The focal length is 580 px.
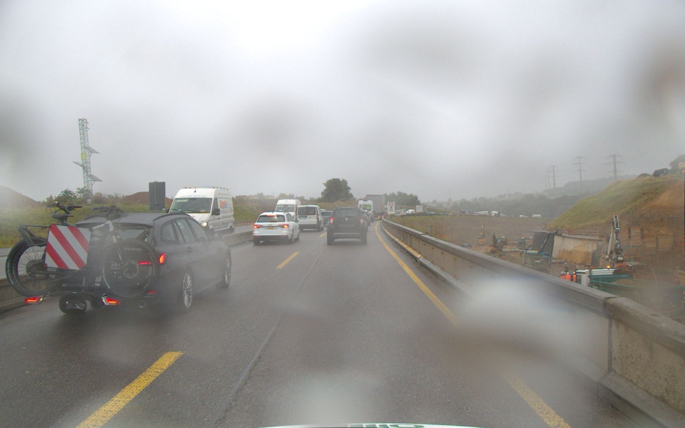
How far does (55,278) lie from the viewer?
6.52 metres

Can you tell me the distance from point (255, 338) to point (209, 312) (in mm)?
2022

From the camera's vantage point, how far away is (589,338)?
17.4ft

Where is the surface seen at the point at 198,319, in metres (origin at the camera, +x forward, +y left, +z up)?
(7.45, 1.93, -1.34)

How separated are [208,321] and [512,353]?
12.7ft

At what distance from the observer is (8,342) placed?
6264 mm

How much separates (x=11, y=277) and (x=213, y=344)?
7.43 ft

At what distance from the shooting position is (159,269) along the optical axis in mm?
6916

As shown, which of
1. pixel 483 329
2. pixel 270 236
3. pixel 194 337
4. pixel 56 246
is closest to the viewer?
pixel 56 246

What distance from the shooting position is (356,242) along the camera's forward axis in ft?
82.1

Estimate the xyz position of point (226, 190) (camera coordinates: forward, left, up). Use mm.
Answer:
(28212, 5941, 923)

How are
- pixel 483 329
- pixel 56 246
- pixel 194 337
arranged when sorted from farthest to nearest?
pixel 483 329
pixel 194 337
pixel 56 246

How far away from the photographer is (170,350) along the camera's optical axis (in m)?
7.09

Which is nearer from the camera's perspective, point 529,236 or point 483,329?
point 529,236

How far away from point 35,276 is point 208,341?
79.6 inches

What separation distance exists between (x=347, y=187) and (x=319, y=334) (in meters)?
24.1

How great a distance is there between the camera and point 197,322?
25.8 feet

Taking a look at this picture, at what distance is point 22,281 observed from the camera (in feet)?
21.1

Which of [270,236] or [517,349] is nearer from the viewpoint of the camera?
[517,349]

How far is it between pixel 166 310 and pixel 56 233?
5.07 ft

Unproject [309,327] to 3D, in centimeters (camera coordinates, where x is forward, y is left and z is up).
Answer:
(759, 51, -147)

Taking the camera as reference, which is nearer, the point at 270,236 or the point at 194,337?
the point at 194,337

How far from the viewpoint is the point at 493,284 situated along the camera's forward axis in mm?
8630
